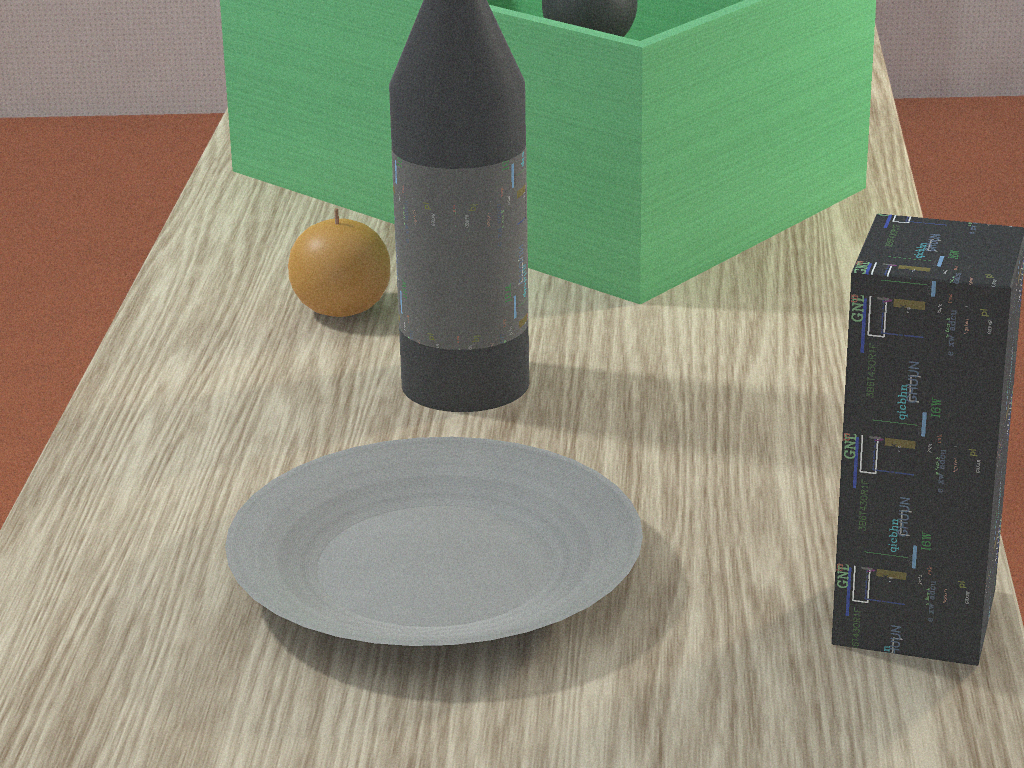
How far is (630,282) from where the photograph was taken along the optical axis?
1456mm

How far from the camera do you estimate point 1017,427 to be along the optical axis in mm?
3173

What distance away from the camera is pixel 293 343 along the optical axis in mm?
1413

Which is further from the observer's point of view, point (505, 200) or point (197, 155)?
point (197, 155)

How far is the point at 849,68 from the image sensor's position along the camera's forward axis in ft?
5.15

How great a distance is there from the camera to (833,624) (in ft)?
3.58

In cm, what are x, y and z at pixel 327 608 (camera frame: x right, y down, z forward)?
(-9.0, 11.0, 111.9)

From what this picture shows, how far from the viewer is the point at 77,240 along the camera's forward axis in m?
3.84

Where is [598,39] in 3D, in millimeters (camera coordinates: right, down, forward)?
(53, -211, 1403)

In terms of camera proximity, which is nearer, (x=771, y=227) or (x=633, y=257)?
(x=633, y=257)

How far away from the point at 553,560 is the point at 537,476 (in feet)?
0.23

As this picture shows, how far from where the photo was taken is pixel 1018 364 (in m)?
3.35

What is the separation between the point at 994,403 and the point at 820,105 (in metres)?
0.57

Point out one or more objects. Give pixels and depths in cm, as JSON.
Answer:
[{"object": "plate", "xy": [434, 541], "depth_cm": 118.4}]

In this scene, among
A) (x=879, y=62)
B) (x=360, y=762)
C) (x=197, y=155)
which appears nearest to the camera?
(x=360, y=762)

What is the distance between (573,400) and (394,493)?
0.16 m

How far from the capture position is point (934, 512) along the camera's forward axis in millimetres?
1050

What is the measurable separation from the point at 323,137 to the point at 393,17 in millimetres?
124
